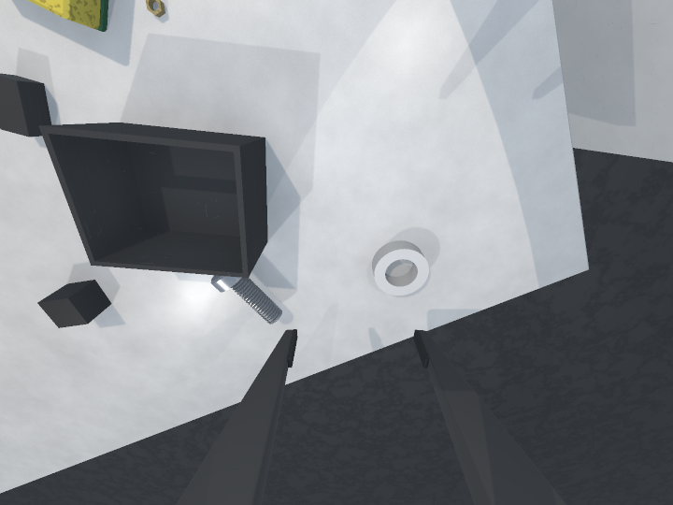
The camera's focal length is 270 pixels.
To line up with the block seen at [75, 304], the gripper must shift left.
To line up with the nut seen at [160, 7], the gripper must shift left.
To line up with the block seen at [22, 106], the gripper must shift left.
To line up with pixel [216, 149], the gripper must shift left.
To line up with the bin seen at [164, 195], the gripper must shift left.
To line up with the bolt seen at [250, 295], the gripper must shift left.
